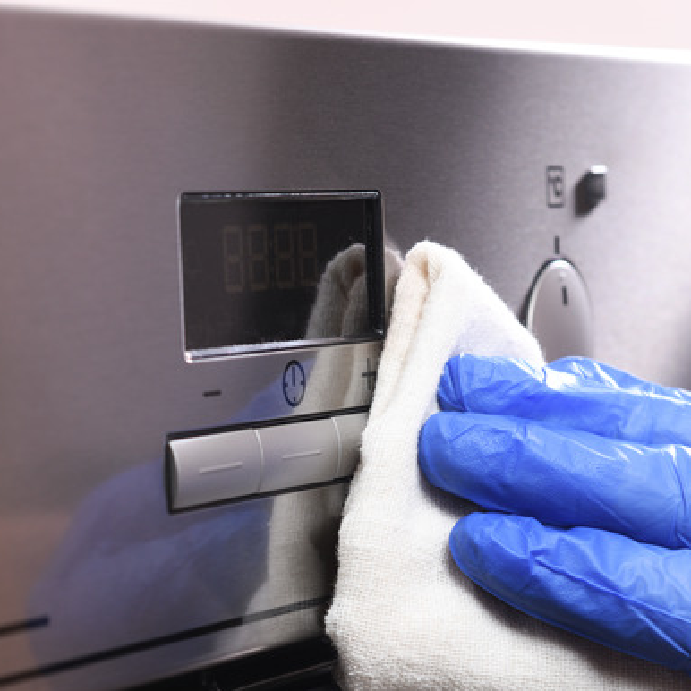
1. Camera distance of the rectangular button near (x=213, y=468)? Tell me briefly.
Approximately 0.398m.
2. what is distance of the digital display screen near (x=280, y=271) to the camera
Tell me briefly.
Roughly 0.414m.
